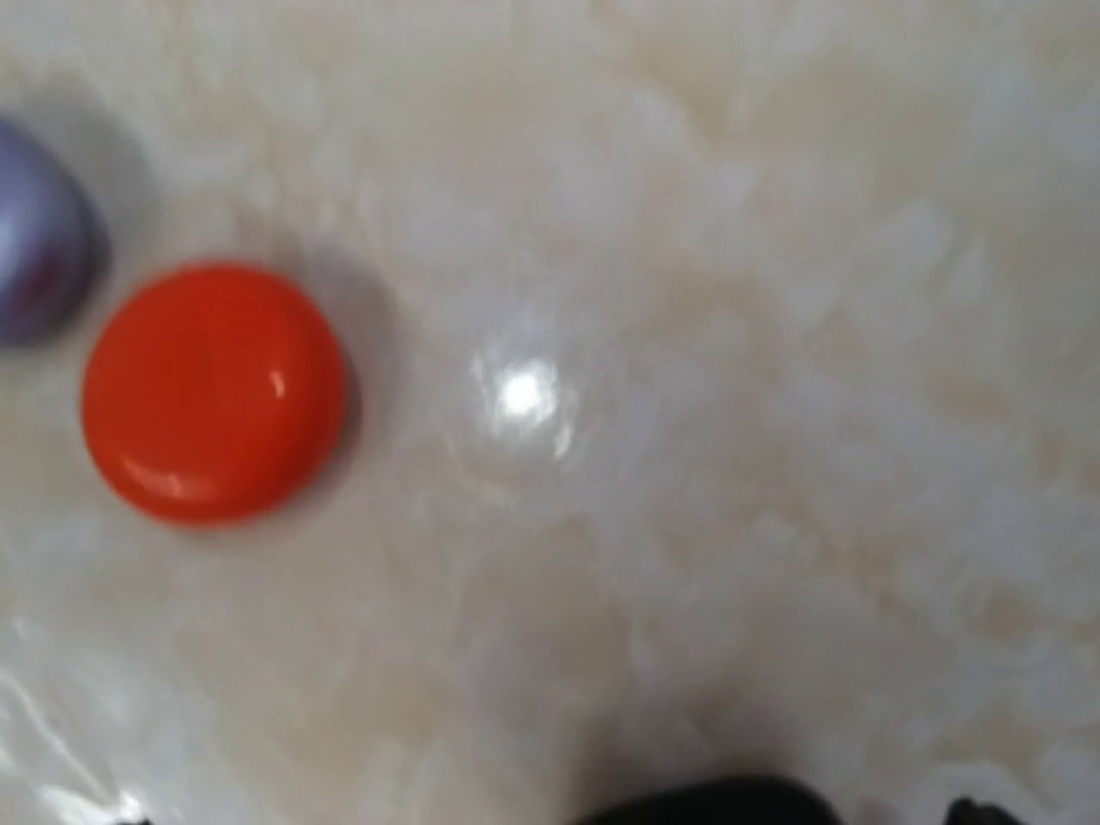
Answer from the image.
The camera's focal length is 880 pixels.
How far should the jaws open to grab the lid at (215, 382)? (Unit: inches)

1.9 in.

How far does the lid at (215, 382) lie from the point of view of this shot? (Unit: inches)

5.7 in.

